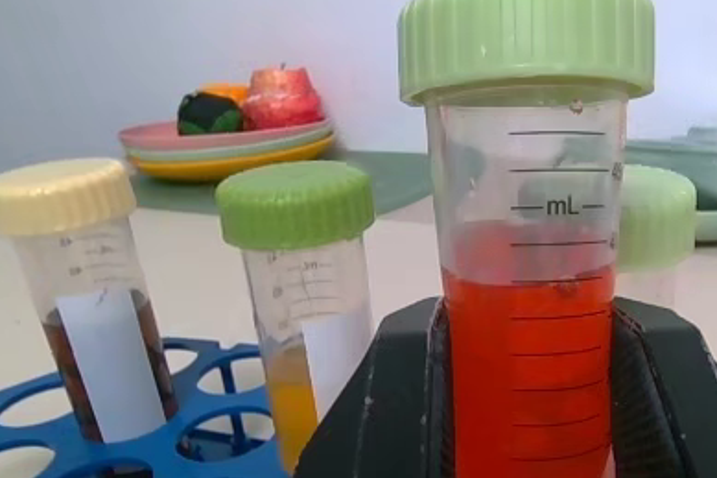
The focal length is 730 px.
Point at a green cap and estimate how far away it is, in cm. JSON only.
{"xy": [282, 203], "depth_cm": 14.4}
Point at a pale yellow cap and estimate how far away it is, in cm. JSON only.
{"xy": [61, 194], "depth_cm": 17.0}
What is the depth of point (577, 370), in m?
0.093
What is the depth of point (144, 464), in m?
0.185
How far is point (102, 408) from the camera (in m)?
0.191
